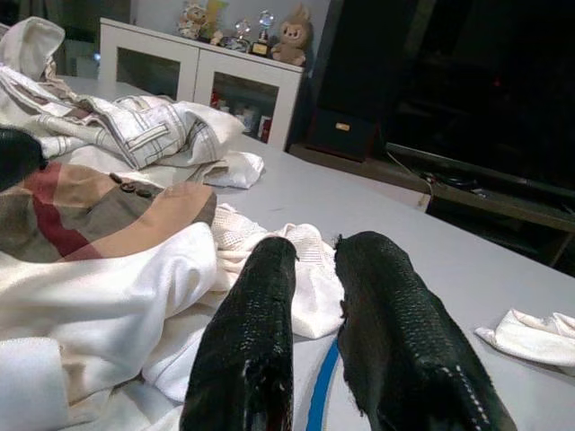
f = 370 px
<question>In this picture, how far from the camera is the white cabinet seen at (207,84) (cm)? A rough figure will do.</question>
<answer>125 centimetres</answer>
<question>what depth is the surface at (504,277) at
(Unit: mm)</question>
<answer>477 millimetres</answer>
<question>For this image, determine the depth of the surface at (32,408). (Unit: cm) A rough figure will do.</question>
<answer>16 centimetres</answer>
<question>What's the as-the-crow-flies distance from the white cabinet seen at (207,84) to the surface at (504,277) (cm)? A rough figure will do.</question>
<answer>110 centimetres</answer>
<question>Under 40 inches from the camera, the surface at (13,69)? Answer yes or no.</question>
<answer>yes</answer>
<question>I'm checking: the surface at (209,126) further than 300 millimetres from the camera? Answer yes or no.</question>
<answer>yes</answer>
